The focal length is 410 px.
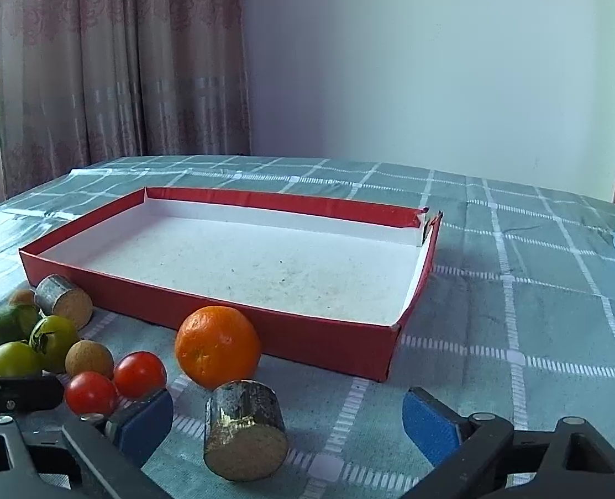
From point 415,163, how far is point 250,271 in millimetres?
984

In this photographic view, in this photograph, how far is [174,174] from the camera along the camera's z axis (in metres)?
0.635

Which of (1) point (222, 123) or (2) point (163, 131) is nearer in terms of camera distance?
(2) point (163, 131)

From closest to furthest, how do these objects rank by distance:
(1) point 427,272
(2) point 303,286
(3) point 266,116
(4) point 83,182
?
1. (1) point 427,272
2. (2) point 303,286
3. (4) point 83,182
4. (3) point 266,116

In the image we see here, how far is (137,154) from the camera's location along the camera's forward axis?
1.121 metres

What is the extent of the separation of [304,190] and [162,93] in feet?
2.663

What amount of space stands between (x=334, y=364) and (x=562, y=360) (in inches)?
5.87

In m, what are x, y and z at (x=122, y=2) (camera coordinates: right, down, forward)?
(-0.507, -0.722, 0.939)

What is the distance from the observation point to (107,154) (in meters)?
1.011

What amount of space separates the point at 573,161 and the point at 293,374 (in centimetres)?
104.5

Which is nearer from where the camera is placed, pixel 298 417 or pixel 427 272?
pixel 298 417

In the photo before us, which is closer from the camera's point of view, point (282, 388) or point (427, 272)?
point (282, 388)

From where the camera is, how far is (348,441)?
175 millimetres

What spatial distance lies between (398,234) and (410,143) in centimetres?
89.9

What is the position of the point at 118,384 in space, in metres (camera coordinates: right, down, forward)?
(-0.098, 0.069, 0.191)

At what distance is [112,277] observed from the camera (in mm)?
252

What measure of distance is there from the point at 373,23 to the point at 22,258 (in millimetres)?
1150

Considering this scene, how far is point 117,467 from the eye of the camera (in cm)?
6.3

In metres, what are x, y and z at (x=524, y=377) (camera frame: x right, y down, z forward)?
(0.128, 0.071, 0.210)

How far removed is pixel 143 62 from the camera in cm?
107.1

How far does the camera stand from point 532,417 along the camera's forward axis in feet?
0.592

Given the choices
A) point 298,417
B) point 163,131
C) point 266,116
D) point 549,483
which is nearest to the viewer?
point 549,483

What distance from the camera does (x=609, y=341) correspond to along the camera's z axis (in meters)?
0.234
